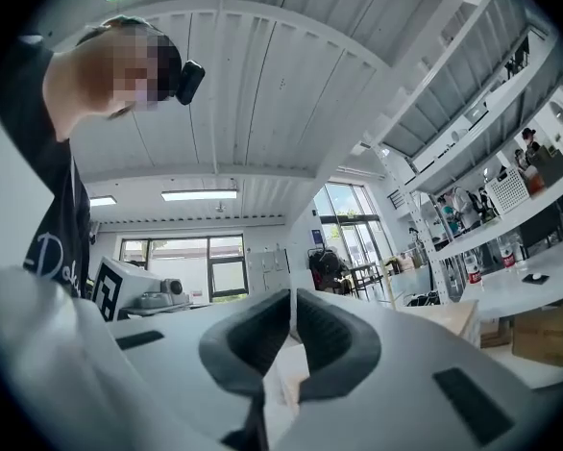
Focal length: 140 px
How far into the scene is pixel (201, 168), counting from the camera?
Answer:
It's about 1.919 metres away.
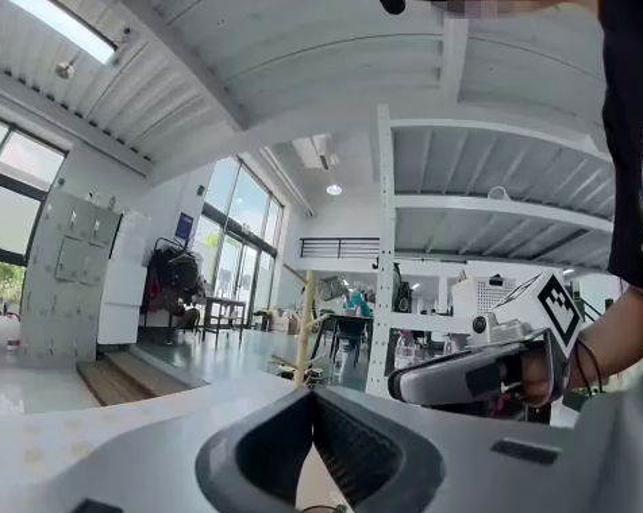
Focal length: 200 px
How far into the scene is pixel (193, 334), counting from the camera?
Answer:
It's about 3.067 metres away.
